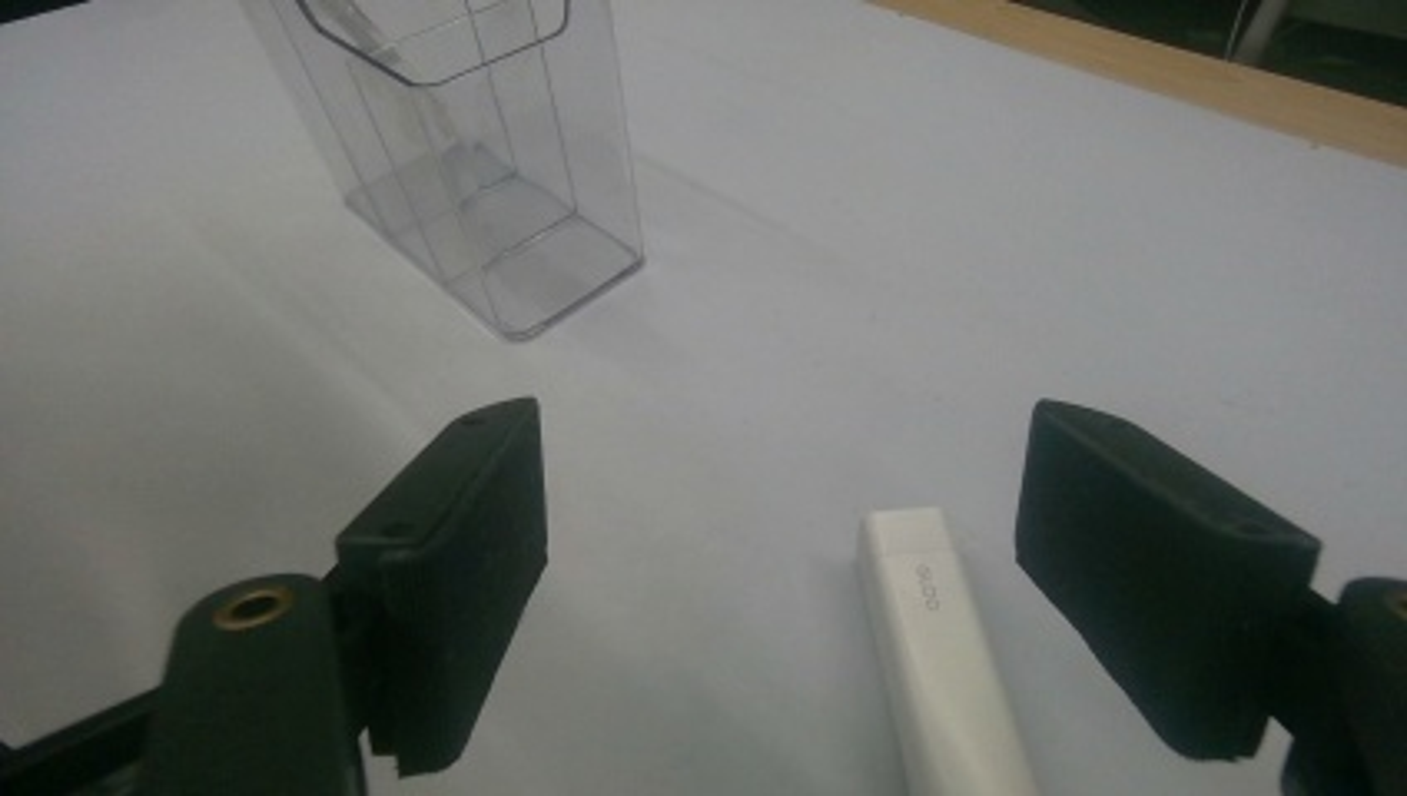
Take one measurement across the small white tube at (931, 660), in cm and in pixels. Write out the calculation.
Physical size ≈ 2.0 cm
Opposite edges: (888, 675), (983, 644)
Size in pixels = √((983 - 888)² + (675 - 644)²) = 100 px
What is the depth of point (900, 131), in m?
0.311
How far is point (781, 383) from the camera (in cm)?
21.9
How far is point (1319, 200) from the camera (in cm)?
26.6
